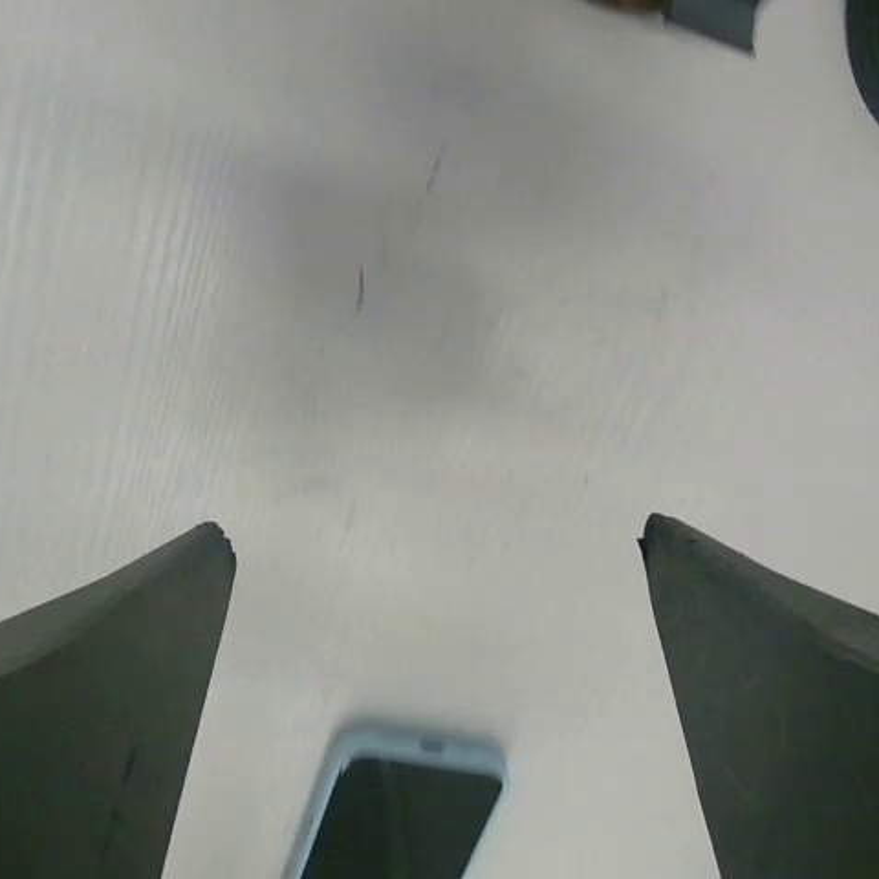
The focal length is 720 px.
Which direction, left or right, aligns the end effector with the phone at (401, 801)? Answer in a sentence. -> For alignment with the phone at (401, 801), the direction of travel is left.
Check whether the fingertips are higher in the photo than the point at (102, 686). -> Yes.
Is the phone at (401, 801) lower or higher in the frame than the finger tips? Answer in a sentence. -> In the frame, the phone at (401, 801) appears lower than the finger tips.
